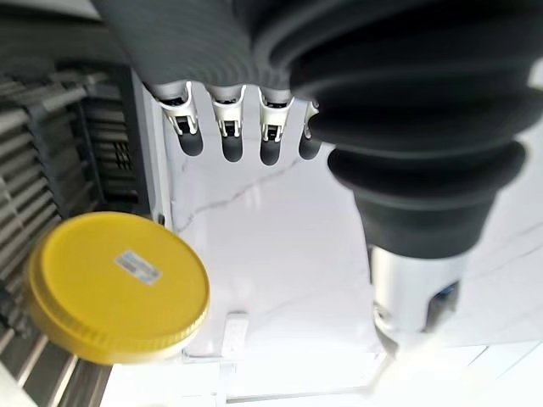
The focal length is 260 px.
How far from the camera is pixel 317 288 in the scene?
0.80 meters

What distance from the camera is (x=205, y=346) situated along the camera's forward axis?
0.90 meters

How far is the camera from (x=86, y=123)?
331 millimetres

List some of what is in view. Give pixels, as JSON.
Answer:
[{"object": "yellow plate", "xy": [117, 287]}]

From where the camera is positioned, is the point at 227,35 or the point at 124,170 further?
the point at 124,170

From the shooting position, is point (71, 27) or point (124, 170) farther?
point (124, 170)

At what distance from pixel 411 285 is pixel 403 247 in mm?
25

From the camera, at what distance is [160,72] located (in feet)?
0.29

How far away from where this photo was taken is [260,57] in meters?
0.07

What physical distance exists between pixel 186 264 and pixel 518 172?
0.31 meters

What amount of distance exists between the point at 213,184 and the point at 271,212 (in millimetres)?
151

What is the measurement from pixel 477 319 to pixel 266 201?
2.916ft

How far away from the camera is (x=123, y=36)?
0.07 metres

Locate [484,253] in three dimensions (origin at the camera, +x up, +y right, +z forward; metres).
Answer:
(-0.096, 0.590, 0.742)

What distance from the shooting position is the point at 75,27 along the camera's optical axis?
10.39 inches

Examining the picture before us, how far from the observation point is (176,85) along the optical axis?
0.10m

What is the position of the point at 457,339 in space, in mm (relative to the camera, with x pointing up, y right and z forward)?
(-454, 687, 993)

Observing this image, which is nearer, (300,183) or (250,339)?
(300,183)
